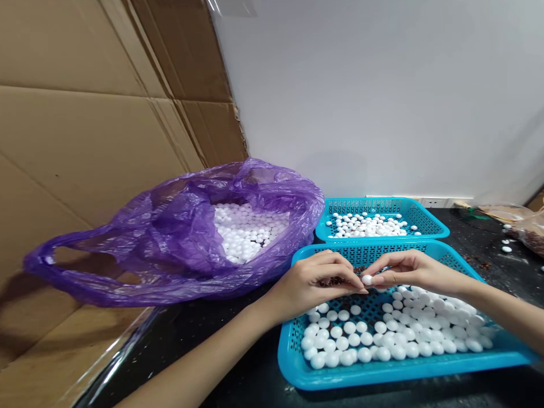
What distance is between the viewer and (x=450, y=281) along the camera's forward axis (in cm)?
16.0

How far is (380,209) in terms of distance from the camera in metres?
0.466

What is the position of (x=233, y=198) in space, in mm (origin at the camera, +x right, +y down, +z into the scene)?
(-88, -17, 519)

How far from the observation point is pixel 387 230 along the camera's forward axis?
1.165ft

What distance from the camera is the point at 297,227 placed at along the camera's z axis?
1.061 ft

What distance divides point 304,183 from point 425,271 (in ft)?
0.968

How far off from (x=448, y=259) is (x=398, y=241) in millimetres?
92

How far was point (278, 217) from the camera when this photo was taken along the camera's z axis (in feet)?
1.597

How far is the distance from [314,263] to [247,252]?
0.187m

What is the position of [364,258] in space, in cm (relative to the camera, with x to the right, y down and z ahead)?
(16.4, 13.6, 30.6)

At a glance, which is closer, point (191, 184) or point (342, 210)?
point (191, 184)

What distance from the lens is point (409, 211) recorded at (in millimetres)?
415

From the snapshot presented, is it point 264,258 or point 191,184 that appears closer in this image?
point 264,258

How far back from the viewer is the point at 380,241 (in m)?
0.312

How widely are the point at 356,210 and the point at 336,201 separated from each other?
6.9 cm

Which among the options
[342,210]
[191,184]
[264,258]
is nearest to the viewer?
[264,258]

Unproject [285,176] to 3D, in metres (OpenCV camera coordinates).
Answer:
(0.036, -0.094, 0.485)

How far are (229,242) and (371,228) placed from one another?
30.8 centimetres

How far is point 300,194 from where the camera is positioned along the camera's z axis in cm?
38.2

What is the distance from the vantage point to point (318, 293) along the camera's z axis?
204mm

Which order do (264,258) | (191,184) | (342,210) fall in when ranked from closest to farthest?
(264,258) < (191,184) < (342,210)

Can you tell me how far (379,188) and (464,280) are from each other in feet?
1.280
